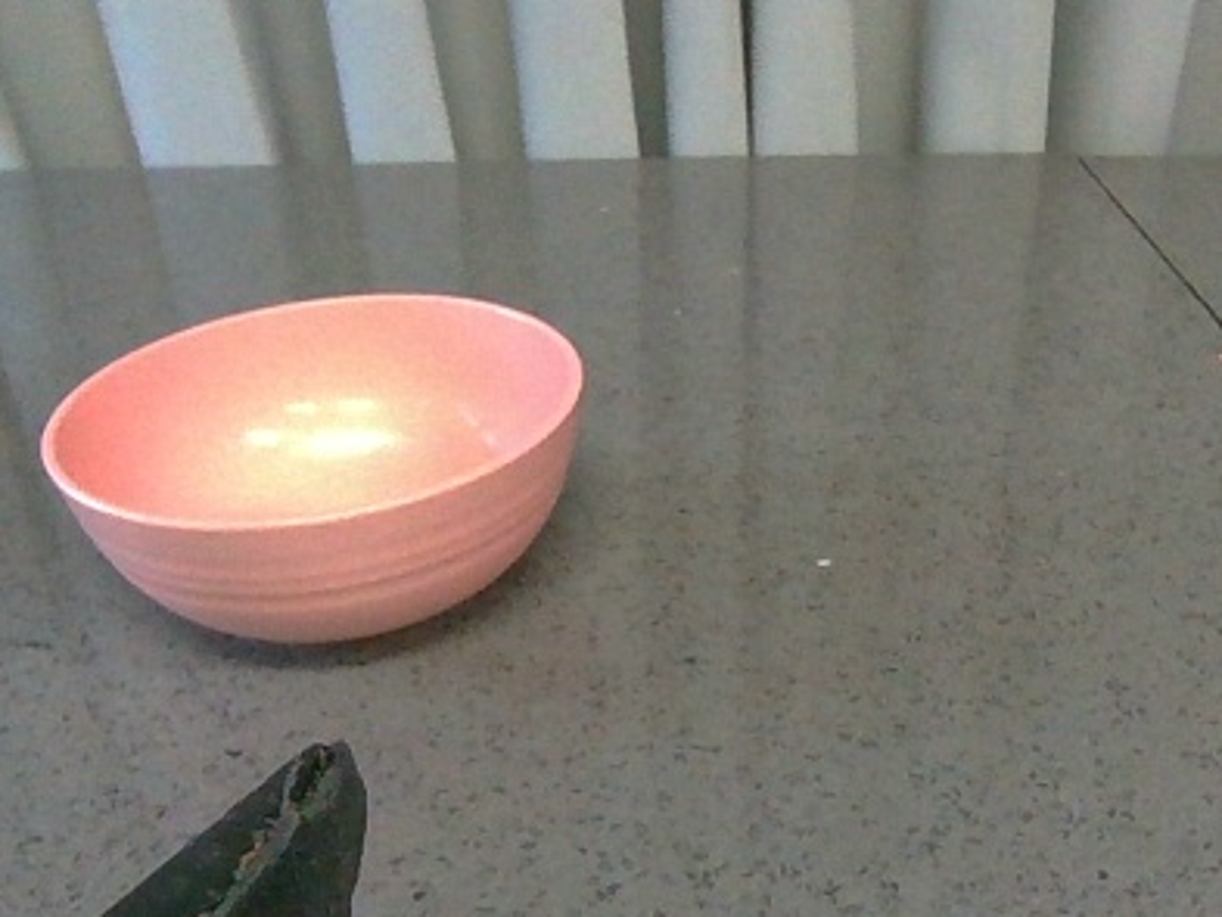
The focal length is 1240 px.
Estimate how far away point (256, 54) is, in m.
0.708
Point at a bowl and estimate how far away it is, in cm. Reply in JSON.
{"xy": [312, 467], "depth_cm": 38.0}
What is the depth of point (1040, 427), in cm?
42.1
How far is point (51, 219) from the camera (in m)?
0.641
